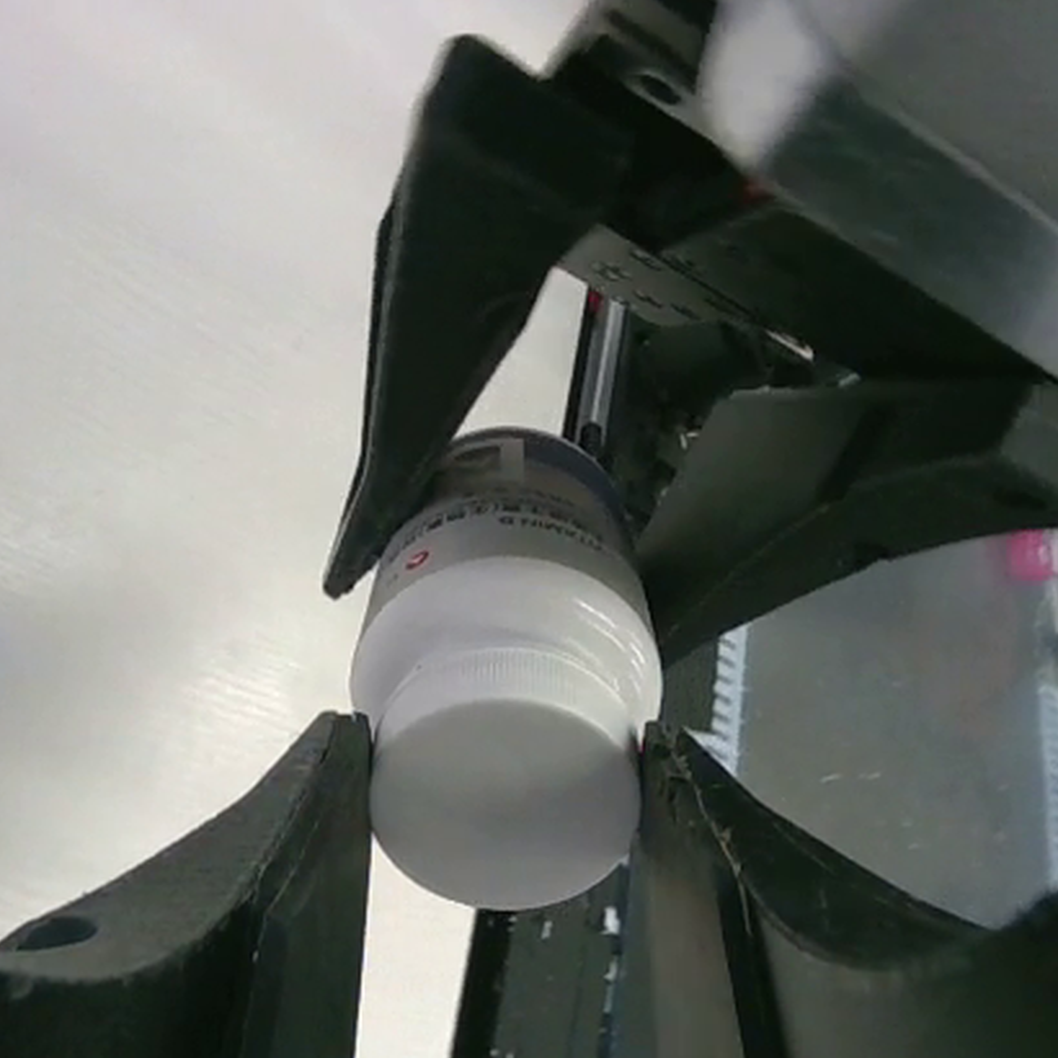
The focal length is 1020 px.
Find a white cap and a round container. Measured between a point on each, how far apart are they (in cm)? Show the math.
White cap: pixel (507, 780), depth ~ 13.9 cm
Round container: pixel (507, 682), depth ~ 13.4 cm
Gap across the image ~ 1.4 cm
Depth gap = 13.9 - 13.4 = 0.5 cm
Straight-line distance = sqrt(gap across the image**2 + depth gap**2) = sqrt(1.4**2 + 0.5**2) = 1.5 cm
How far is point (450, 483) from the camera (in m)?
0.179
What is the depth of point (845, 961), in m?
0.060
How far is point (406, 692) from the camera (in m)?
0.139
